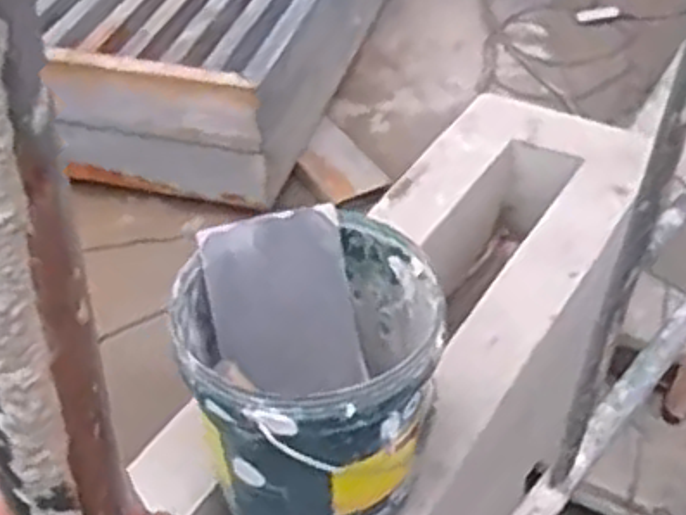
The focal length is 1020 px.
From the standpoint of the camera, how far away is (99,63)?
1.948m

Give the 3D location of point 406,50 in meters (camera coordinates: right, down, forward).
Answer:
(0.169, -0.546, 2.682)

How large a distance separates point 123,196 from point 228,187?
236 mm

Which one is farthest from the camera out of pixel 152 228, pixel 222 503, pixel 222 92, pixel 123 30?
pixel 123 30

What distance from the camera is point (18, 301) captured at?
275mm

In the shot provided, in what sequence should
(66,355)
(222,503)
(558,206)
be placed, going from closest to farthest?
(66,355)
(222,503)
(558,206)

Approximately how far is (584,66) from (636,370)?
153.4cm

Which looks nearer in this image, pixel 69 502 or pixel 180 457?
pixel 69 502

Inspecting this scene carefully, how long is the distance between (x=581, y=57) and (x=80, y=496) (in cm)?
255.5

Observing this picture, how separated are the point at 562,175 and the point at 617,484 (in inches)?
21.60

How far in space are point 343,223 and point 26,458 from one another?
3.139 feet

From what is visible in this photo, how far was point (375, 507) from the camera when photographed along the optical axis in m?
1.213

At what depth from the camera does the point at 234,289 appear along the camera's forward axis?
1.209m

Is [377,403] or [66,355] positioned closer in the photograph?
[66,355]

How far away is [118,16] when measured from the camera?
253.6cm

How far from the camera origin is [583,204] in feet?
5.736

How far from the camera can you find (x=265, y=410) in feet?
3.433

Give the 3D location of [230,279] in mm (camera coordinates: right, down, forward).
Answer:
(-133, 25, 1205)

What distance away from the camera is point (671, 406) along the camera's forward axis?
1833mm

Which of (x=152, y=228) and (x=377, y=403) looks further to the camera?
(x=152, y=228)

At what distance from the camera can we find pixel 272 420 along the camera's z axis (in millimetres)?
1052

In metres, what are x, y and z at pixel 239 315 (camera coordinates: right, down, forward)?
(-0.124, 0.069, 1.216)

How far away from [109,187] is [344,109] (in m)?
0.627
